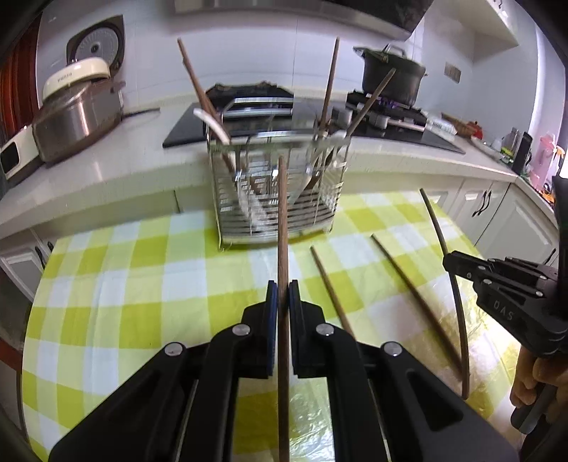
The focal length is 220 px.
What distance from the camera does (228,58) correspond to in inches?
23.25

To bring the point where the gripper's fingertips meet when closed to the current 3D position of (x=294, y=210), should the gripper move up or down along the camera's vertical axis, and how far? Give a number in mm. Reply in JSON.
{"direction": "up", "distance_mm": 62}

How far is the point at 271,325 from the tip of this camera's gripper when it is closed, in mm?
44

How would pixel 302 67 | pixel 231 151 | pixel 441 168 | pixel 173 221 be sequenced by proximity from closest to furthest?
pixel 231 151 → pixel 173 221 → pixel 441 168 → pixel 302 67

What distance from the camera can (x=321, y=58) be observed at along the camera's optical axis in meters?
0.660

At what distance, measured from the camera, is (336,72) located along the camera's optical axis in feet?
2.339

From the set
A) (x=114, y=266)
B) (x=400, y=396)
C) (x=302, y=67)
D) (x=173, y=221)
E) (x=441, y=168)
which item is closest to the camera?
(x=400, y=396)

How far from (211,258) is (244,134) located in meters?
0.206

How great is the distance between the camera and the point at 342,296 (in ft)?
0.793

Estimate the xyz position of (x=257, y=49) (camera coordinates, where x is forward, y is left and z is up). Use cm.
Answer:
(59.0, 9.5, 68.0)

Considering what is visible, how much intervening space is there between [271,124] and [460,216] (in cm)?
74.4

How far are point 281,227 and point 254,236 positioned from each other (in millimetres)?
122

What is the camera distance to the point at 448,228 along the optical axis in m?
0.352

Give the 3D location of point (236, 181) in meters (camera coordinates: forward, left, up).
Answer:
(0.212, 0.047, 0.053)

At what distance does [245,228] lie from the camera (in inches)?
10.15

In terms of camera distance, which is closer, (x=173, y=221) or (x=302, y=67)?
(x=173, y=221)

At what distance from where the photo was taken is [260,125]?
378 millimetres

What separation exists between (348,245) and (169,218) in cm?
28.3

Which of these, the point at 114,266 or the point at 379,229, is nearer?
the point at 114,266

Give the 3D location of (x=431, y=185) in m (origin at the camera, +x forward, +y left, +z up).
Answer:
(0.450, -0.371, 0.123)

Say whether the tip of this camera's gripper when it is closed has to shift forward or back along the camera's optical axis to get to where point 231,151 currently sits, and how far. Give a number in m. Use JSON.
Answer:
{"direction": "forward", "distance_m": 0.056}

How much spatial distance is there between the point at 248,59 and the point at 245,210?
0.726 metres

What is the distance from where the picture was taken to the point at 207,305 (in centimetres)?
22.3

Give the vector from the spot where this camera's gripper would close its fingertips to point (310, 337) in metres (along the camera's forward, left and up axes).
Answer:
(-0.050, -0.011, -0.006)

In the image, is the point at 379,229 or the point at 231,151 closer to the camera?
the point at 231,151

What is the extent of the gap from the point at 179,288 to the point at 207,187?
0.515ft

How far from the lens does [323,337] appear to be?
2.98 inches
